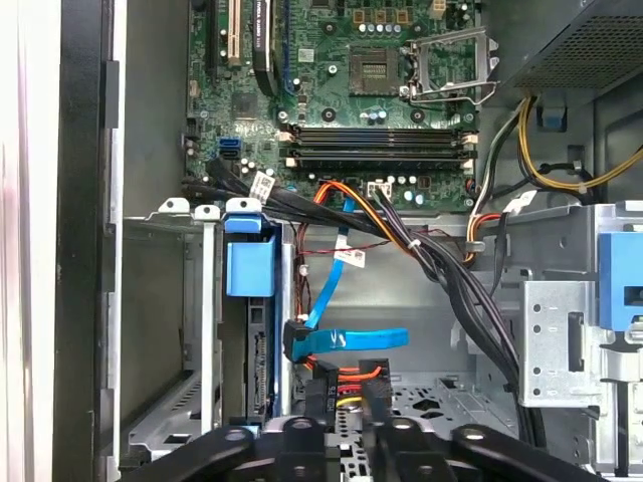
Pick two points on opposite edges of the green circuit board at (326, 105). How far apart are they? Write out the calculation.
True size ≈ 23.9 cm
Edge pixels: (188, 105), (472, 105)
Size in pixels = 472 − 188 = 284 px
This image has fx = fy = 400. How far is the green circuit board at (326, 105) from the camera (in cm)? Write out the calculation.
Depth = focal length × true size / size in pixels = 400 × 23.9 / 284 = 33.7 cm
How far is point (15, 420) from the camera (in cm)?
35.2
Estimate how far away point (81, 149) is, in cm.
17.8
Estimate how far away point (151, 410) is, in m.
0.239
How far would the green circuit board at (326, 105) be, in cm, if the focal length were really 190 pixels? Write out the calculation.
Depth = focal length × true size / size in pixels = 190 × 23.9 / 284 = 16.0 cm
